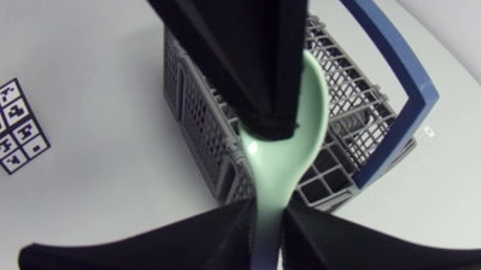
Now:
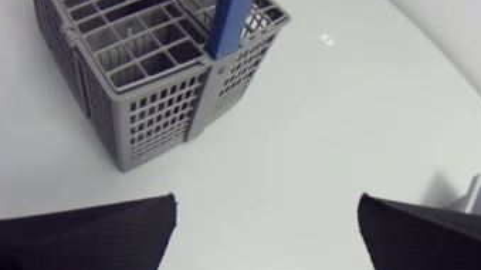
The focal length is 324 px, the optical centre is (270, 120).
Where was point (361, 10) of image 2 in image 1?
[456, 96]
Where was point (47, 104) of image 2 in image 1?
[177, 181]
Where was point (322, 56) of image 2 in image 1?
[425, 148]
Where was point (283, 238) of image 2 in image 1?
out of view
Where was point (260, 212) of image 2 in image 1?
out of view
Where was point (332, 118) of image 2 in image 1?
[430, 211]
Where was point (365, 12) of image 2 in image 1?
[459, 98]
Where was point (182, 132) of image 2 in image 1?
hidden
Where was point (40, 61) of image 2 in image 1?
[167, 135]
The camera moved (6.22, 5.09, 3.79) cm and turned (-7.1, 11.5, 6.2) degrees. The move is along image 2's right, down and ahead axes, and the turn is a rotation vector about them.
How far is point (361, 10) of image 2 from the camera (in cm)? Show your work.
Match in image 1: (456, 96)
Lens distortion: too large to triangulate
Estimated depth ~ 53.1 cm
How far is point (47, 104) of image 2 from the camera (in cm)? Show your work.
Match in image 1: (177, 181)
Lens distortion: too large to triangulate
Estimated depth ~ 24.8 cm
